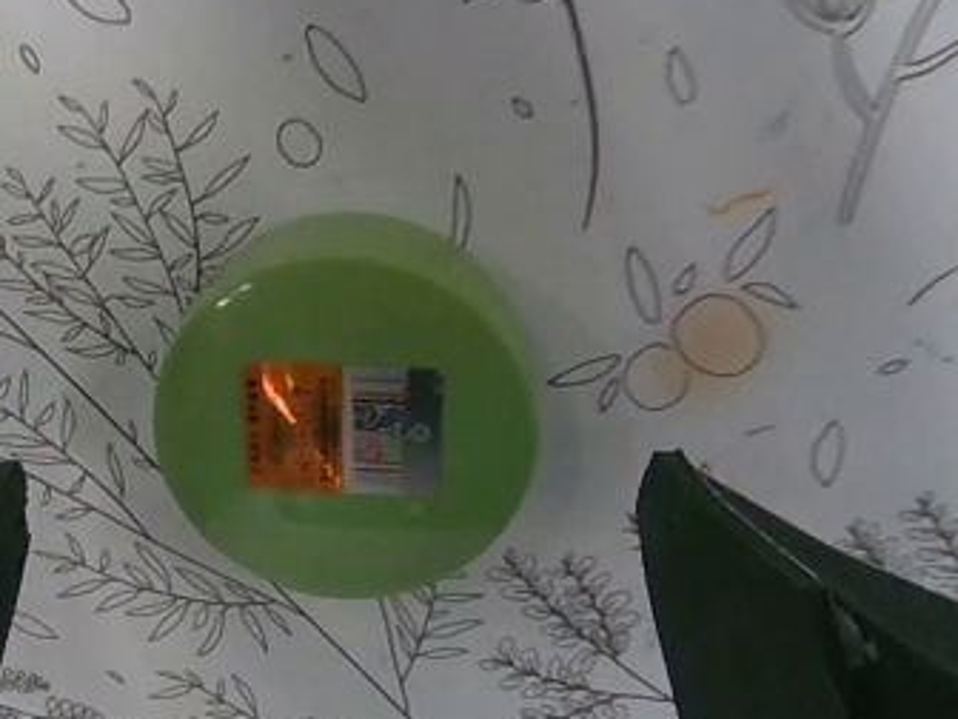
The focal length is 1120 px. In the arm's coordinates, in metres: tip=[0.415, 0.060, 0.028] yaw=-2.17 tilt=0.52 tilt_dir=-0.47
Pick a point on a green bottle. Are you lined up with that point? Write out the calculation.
Green bottle: pixel (346, 420)
Going straight down, the gripper lands at: (332, 484)
Error right in the picture ≈ 0.002 m
Error up in the picture ≈ 0.011 m
Picture right, in the arm's axes = (cos(yaw), sin(yaw)) = (cos(-2.17), sin(-2.17)) = (-0.564, -0.826)
Picture up, in the arm's axes = (-sin(yaw), cos(yaw)) = (0.826, -0.564)
Move = error right × picture right + error up × picture up = 0.002 × (-0.564, -0.826) + 0.011 × (0.826, -0.564) = (0.008, -0.008) m
Target = tip + move = (0.415, 0.060) + (0.008, -0.008) = (0.423, 0.052) m
Length of the move = √(0.008² + (-0.008)²) = 0.011 m
Lined up (within 0.02 m)? 0.011 < 0.02, so yes
